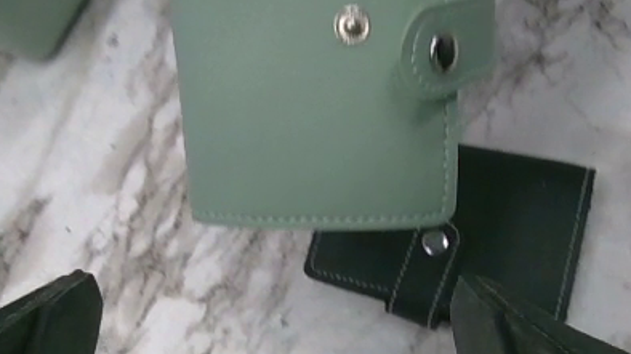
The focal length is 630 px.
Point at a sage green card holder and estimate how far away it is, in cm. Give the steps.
Pixel: (327, 45)
Edges: (176, 34), (493, 5)
Apparent span = sqrt((493 - 176)^2 + (34 - 5)^2) = 318 px
Physical span: about 8.2 cm
Distance from the camera = focal length * physical span / apparent span = 630 * 8.2 / 318 = 16.2 cm
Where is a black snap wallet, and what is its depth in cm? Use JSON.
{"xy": [513, 233], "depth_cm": 24.2}
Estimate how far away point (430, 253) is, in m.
0.25
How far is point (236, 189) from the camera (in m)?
0.17
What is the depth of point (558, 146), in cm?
27.2
